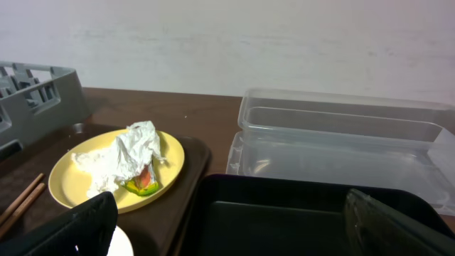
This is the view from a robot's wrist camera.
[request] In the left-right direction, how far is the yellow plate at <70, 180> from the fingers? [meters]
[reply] Left by 0.221m
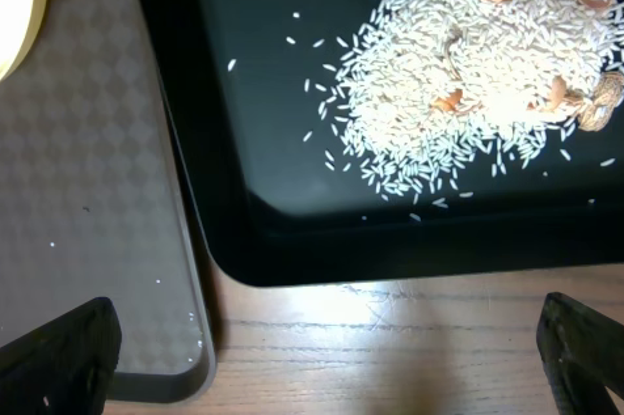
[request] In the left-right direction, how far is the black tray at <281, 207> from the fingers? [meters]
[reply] Left by 0.023m
